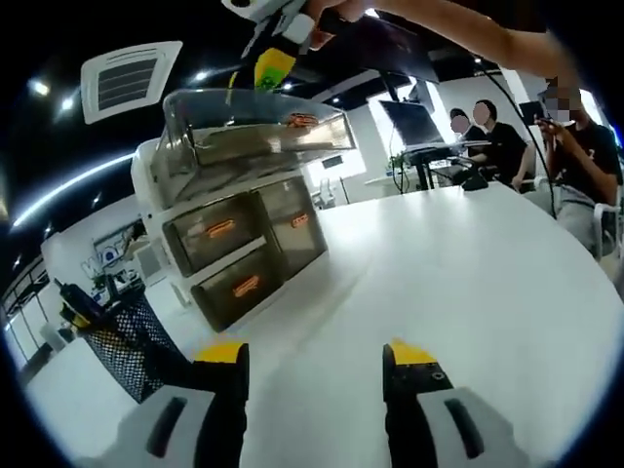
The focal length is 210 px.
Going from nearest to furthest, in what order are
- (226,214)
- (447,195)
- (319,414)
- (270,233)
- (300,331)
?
(319,414) → (300,331) → (226,214) → (270,233) → (447,195)

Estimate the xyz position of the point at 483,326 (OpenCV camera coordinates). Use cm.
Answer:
(11.6, 5.6, 10.0)

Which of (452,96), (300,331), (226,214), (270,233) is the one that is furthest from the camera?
(452,96)

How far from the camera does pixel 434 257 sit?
0.704ft

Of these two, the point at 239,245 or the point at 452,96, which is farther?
the point at 452,96

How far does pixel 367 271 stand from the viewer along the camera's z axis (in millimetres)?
245

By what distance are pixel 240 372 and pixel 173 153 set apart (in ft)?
0.446

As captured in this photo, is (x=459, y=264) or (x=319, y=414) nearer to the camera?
(x=319, y=414)

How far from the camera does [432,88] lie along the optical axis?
9.183ft

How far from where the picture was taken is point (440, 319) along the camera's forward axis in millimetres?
128

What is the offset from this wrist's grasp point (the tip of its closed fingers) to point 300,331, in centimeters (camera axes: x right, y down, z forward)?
(-1.2, 2.9, 5.3)

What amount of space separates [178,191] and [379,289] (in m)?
0.207

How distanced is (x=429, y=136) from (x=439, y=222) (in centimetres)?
68.7

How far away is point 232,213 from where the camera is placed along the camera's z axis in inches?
8.63

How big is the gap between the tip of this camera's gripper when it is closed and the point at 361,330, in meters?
0.052

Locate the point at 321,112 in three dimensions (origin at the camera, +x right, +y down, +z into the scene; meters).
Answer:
(0.005, -0.139, 0.183)

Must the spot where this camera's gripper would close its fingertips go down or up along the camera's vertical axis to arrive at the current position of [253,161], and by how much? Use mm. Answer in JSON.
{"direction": "up", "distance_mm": 112}

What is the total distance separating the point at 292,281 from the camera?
28.3cm

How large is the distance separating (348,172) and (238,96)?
4.740m

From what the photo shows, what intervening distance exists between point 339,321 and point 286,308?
0.075 meters

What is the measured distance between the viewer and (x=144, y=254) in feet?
4.963

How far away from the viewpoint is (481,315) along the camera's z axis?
0.109m

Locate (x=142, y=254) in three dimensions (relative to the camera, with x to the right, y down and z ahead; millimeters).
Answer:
(-1710, 90, 1491)

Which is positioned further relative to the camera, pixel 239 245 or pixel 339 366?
pixel 239 245

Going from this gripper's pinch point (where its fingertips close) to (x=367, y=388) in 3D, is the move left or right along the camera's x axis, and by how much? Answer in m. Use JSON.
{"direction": "right", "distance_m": 0.033}

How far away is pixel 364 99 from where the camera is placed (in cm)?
366.1

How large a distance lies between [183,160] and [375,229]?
14.28 inches
